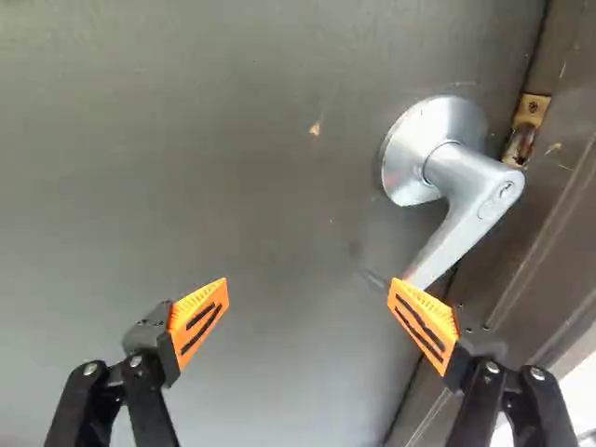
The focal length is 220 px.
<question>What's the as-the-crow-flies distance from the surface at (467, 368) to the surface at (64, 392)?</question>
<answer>Around 180 millimeters, point to point.</answer>
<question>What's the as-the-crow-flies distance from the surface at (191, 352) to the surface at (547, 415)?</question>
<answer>Around 173 millimeters, point to point.</answer>
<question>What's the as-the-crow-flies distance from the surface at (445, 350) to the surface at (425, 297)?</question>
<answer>Around 36 millimeters, point to point.</answer>
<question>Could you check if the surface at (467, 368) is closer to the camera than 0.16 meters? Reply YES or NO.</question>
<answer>YES</answer>
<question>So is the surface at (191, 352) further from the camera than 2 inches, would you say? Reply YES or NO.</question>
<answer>YES</answer>
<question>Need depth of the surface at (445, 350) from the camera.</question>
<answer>117 millimeters or so.</answer>
